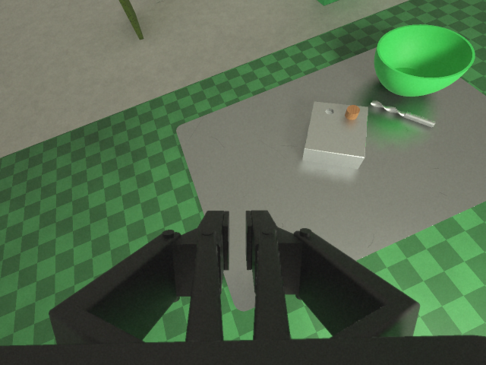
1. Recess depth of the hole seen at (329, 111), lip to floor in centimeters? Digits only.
0.4
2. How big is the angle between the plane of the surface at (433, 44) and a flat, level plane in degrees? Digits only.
71
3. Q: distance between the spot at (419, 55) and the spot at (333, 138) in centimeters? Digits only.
19.8
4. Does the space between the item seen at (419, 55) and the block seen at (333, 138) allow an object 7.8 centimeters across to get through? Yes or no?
No.
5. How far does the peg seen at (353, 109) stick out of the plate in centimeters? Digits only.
1.0
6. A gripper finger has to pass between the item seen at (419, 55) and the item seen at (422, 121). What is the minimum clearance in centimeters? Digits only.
1.7
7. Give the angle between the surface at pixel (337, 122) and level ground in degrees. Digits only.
0
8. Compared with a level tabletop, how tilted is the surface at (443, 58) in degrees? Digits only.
61
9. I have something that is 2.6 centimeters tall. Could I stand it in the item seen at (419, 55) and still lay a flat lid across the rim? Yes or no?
Yes.
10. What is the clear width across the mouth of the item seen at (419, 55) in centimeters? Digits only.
10.1
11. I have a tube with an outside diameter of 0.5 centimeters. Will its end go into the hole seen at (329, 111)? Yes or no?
Yes.
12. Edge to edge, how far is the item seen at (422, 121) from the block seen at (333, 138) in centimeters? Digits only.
2.9
